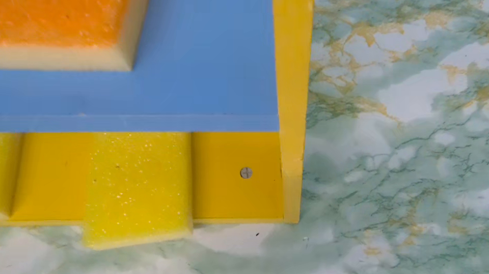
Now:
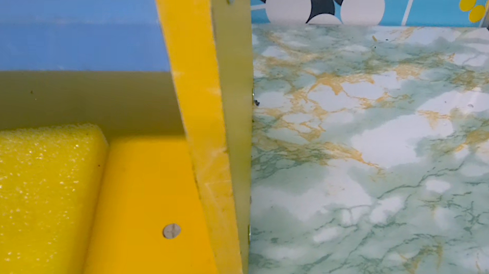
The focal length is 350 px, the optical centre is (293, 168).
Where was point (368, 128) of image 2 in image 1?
[394, 83]
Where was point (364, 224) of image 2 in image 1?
[383, 169]
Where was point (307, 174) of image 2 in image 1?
[341, 126]
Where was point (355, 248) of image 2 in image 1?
[375, 188]
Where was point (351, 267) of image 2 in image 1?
[371, 201]
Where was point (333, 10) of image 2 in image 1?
out of view
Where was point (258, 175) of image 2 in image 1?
hidden
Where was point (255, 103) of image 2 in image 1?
hidden
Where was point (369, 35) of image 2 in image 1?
out of view
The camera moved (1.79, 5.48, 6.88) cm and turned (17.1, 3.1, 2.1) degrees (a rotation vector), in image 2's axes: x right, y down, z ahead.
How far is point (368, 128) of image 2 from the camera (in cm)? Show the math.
In image 1: (394, 83)
Lens distortion: small, but non-square pixels can throw off triangulation
Depth: about 29.4 cm
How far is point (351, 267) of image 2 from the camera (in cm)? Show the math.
In image 1: (371, 201)
Lens distortion: small, but non-square pixels can throw off triangulation
Depth: about 20.6 cm
